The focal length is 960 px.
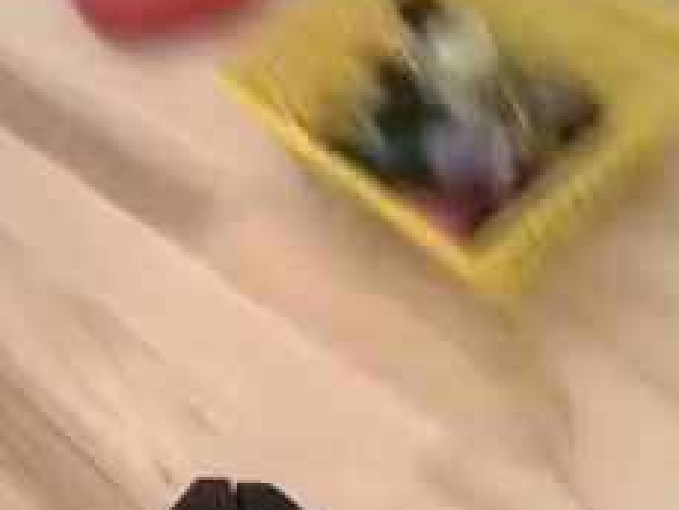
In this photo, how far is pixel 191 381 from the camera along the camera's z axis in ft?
1.312

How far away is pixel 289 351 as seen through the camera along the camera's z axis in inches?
15.58

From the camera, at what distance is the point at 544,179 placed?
38.2cm

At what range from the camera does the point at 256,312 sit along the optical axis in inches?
16.17

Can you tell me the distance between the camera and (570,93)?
0.398 m

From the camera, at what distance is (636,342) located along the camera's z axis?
1.177 feet

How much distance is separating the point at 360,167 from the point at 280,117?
3.9cm

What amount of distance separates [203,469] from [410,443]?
0.267ft

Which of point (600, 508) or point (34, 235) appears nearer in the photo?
point (600, 508)

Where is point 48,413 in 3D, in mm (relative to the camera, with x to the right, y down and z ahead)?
(-128, 69, 411)

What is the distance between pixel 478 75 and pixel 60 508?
0.241 metres

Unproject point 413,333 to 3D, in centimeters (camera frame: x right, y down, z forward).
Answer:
(2.7, 3.1, 38.5)

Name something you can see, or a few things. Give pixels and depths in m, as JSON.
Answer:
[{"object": "yellow bin", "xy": [469, 102], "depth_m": 0.401}]

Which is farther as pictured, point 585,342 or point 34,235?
point 34,235

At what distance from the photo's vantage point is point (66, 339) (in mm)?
432

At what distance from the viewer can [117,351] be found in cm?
42.0

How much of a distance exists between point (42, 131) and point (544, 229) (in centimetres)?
29.0
